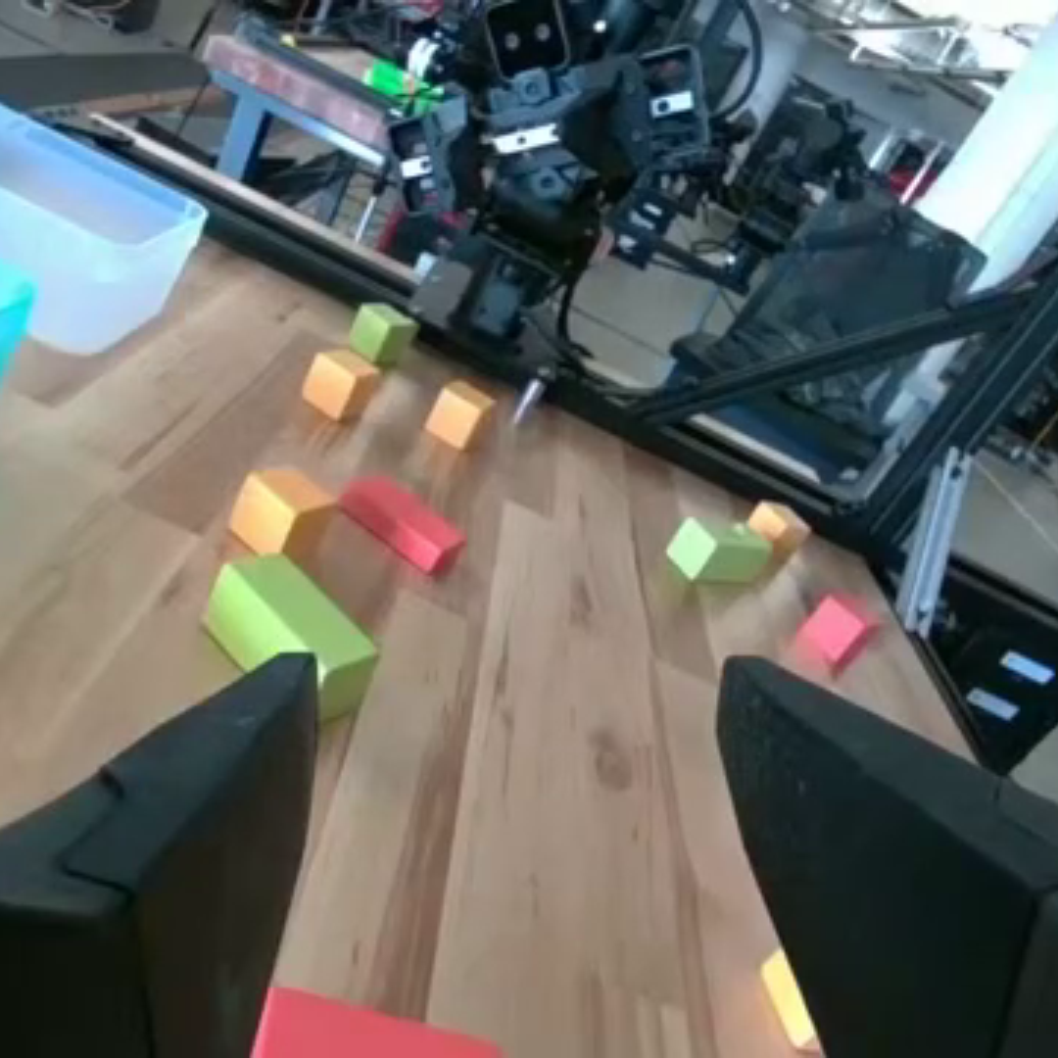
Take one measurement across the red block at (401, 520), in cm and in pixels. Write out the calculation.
Physical size ~ 6.4 cm
Edges: (354, 484), (454, 561)
Size in pixels = sqrt((454 - 354)**2 + (561 - 484)**2) = 126 px
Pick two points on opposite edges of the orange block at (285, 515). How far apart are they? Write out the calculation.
Physical size ~ 3.9 cm
Edges: (238, 494), (321, 531)
Size in pixels = sqrt((321 - 238)**2 + (531 - 494)**2) = 91 px
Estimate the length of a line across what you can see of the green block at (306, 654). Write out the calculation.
Physical size ~ 6.9 cm
Edges: (223, 571), (358, 706)
Size in pixels = sqrt((358 - 223)**2 + (706 - 571)**2) = 191 px
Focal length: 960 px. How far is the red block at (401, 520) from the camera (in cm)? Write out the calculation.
Depth = focal length * physical size / size in pixels = 960 * 6.4 / 126 = 48.8 cm
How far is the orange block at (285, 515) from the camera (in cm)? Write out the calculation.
Depth = focal length * physical size / size in pixels = 960 * 3.9 / 91 = 41.1 cm
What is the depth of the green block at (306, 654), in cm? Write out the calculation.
Depth = focal length * physical size / size in pixels = 960 * 6.9 / 191 = 34.7 cm
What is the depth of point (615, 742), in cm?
41.6
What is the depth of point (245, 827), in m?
0.076
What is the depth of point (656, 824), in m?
0.381
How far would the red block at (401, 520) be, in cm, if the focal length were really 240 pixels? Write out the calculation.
Depth = focal length * physical size / size in pixels = 240 * 6.4 / 126 = 12.2 cm
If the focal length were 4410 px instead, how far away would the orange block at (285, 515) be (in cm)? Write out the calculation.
Depth = focal length * physical size / size in pixels = 4410 * 3.9 / 91 = 189.0 cm
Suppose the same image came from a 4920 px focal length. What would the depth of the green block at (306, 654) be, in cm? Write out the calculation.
Depth = focal length * physical size / size in pixels = 4920 * 6.9 / 191 = 177.7 cm
